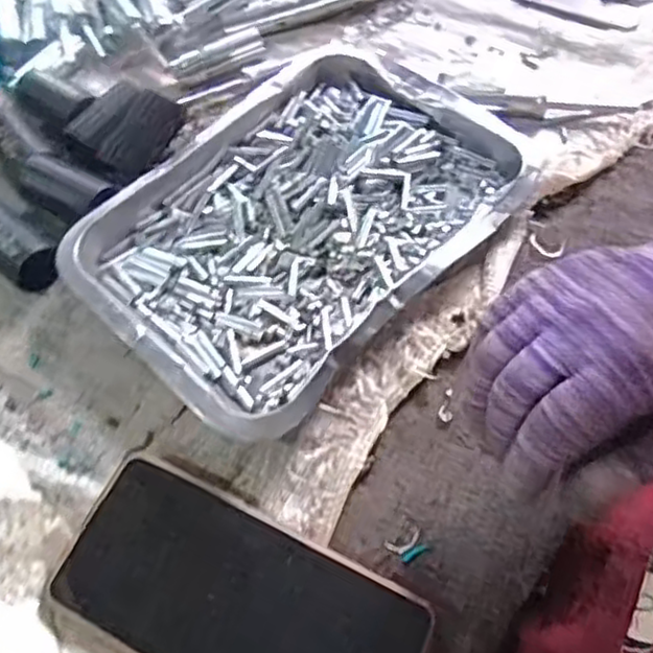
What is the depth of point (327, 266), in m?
0.415
